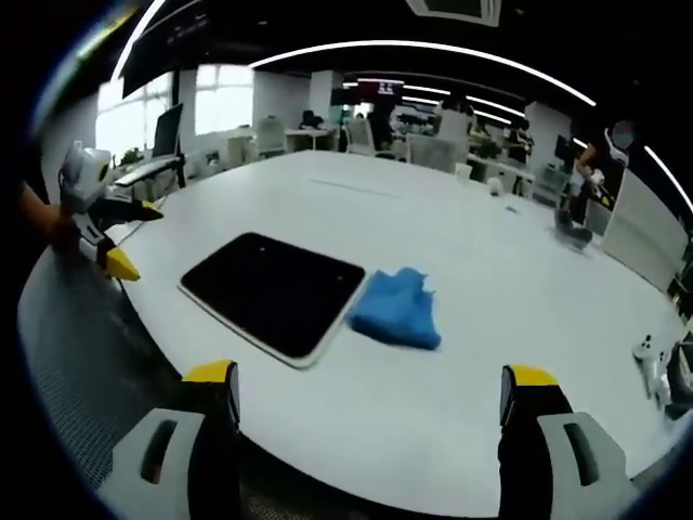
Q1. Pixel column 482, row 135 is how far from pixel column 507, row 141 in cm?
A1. 49.8 cm

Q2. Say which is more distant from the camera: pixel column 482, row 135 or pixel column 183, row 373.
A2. pixel column 482, row 135

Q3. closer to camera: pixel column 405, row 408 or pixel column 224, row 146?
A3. pixel column 405, row 408

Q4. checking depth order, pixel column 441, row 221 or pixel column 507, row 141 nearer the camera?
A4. pixel column 441, row 221

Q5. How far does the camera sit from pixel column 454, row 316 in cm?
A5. 25.5 cm

